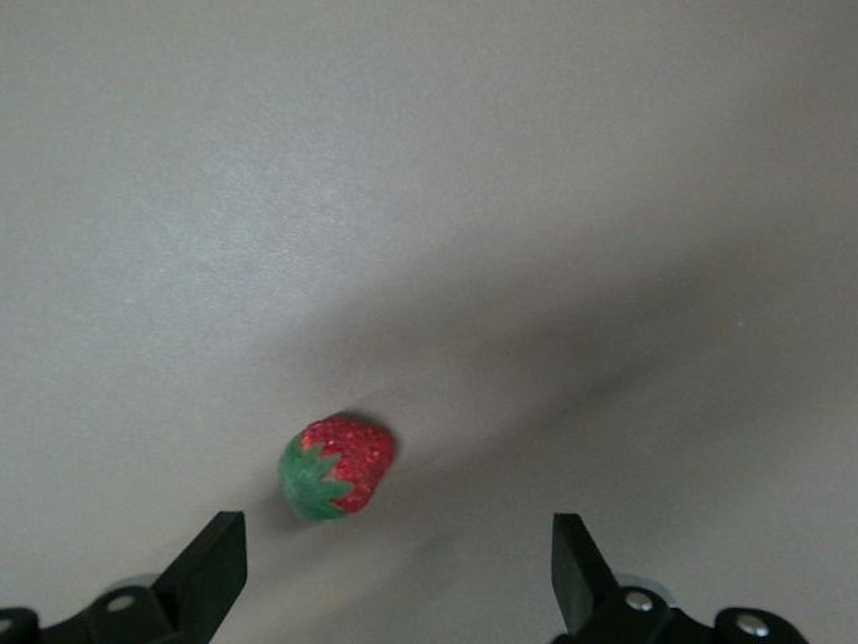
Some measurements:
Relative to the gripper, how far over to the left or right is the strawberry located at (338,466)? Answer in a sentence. I need to move sideways to line up with the strawberry located at (338,466), and the move is 2.1 centimeters to the left.
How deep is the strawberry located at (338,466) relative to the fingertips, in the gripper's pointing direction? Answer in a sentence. In the pointing direction, the distance still to close between the jaws and the strawberry located at (338,466) is 0.7 centimeters.
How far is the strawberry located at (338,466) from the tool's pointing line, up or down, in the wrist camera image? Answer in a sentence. In tool coordinates, the vertical delta from the gripper's pointing axis to the strawberry located at (338,466) is 1.6 centimeters up.
